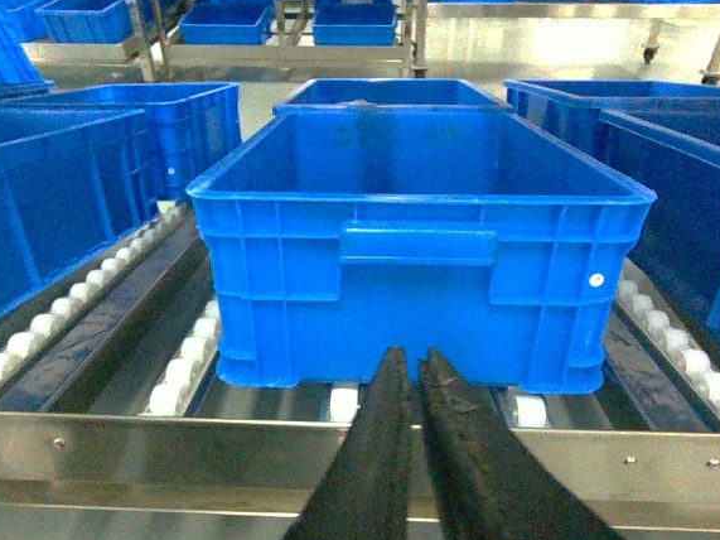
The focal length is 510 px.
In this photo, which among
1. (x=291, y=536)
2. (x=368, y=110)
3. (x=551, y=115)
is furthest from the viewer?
(x=551, y=115)

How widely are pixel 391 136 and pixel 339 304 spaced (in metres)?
0.420

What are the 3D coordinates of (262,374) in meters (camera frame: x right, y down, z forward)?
(-0.077, 0.083, 0.400)

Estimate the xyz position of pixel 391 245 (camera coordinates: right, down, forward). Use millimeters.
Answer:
(21, -16, 333)

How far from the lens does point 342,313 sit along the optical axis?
14.76 inches

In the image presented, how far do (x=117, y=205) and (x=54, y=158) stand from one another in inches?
5.48

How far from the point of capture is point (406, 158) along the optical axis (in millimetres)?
737

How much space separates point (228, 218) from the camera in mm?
342

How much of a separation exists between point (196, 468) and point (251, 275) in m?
0.148

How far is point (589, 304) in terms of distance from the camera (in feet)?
1.206

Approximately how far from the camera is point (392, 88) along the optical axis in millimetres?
1066

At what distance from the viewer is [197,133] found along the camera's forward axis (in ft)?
2.907

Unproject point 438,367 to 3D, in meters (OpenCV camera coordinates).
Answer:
(0.014, 0.017, 0.089)

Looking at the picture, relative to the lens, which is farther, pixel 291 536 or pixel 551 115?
pixel 551 115

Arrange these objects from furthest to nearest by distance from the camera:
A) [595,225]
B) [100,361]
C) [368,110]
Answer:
[368,110]
[100,361]
[595,225]

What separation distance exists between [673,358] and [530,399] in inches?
7.22

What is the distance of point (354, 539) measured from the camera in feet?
0.201

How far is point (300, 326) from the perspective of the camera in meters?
0.381

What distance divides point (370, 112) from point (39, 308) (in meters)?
0.488

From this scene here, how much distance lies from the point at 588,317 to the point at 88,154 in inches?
23.48

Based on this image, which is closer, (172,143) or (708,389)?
(708,389)

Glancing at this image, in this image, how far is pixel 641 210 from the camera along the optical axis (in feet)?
1.098

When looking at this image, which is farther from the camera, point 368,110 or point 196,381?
point 368,110
